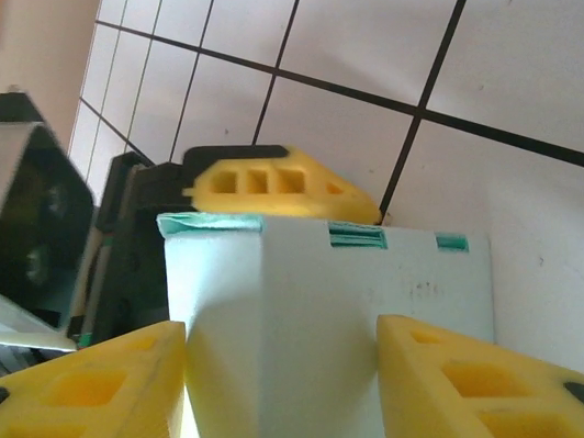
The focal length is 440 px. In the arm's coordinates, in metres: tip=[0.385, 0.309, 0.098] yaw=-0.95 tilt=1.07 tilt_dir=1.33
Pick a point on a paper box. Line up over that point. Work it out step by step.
Paper box: at (294, 319)
Spot straight below the gripper: (281, 341)
Error right in the picture ≈ 0.012 m
Error up in the picture ≈ 0.005 m
Picture right, in the arm's axes = (cos(yaw), sin(yaw)) = (cos(-0.95), sin(-0.95)) = (0.582, -0.813)
Picture up, in the arm's axes = (-sin(yaw), cos(yaw)) = (0.813, 0.582)
Move = error right · picture right + error up · picture up = 0.012 · (0.582, -0.813) + 0.005 · (0.813, 0.582) = (0.011, -0.007) m
New position = tip + move = (0.385, 0.309) + (0.011, -0.007) = (0.396, 0.302) m
Length of the move = √(0.011² + (-0.007)²) = 0.013 m
Lined up before the move (within 0.02 m)? 0.013 < 0.02, so yes
